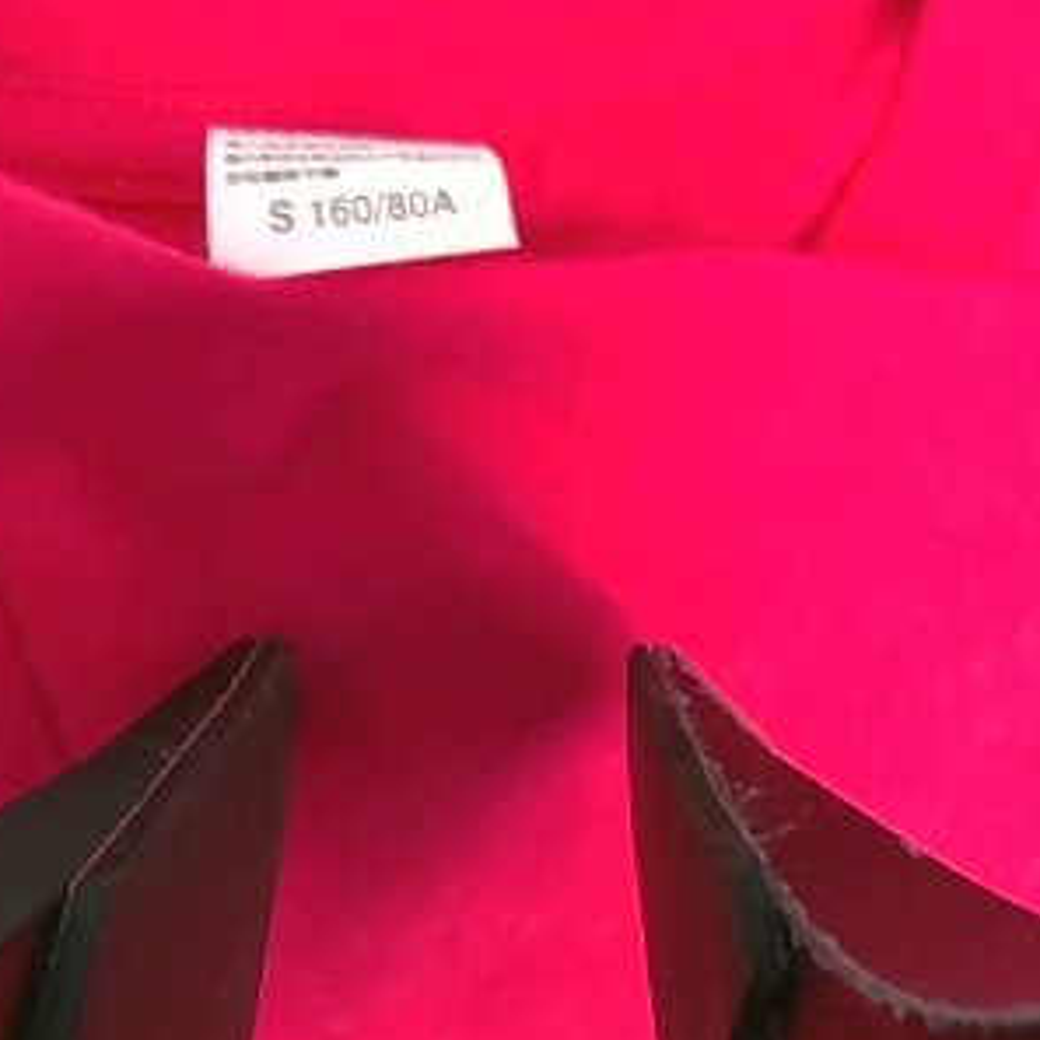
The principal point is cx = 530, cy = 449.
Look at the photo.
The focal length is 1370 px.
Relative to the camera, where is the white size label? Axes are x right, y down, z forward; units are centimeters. [-2.4, -2.5, 14.0]
